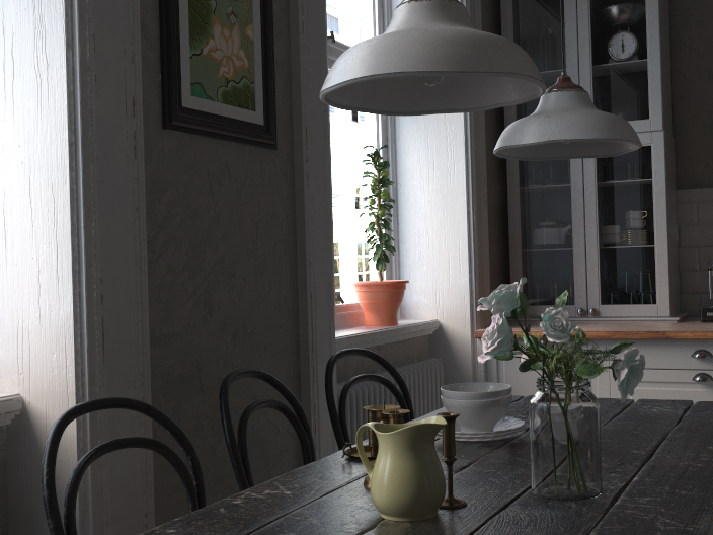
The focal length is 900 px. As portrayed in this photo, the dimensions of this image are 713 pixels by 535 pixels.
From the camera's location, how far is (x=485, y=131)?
454 cm

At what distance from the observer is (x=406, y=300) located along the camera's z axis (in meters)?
4.41

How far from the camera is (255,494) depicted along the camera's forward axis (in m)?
1.79

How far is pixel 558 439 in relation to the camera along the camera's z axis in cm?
162

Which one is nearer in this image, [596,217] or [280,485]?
[280,485]

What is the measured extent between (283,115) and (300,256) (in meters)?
0.45

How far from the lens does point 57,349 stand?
2060 millimetres

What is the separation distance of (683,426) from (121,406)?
141 cm

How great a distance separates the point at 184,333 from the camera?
2380 mm

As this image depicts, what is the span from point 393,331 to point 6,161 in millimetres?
2069

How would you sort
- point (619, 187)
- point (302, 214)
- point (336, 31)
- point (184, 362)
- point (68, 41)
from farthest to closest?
point (336, 31) > point (619, 187) > point (302, 214) > point (184, 362) > point (68, 41)

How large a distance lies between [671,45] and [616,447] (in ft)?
10.4

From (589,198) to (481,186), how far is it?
556 millimetres

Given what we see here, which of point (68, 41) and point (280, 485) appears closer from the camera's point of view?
point (280, 485)

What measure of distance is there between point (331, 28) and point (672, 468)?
1015cm

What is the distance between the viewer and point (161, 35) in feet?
7.60

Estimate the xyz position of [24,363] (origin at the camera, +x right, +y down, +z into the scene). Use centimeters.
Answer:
(-76, 22, 211)

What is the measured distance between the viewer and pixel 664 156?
13.9ft

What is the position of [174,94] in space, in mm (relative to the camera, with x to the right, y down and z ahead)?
(-467, -445, 2339)

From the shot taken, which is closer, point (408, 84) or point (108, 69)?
point (408, 84)

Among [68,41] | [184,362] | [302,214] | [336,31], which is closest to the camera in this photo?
[68,41]

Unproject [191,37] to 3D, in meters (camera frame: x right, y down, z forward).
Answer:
(-0.44, -0.61, 2.43)

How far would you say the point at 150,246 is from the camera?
2.27m
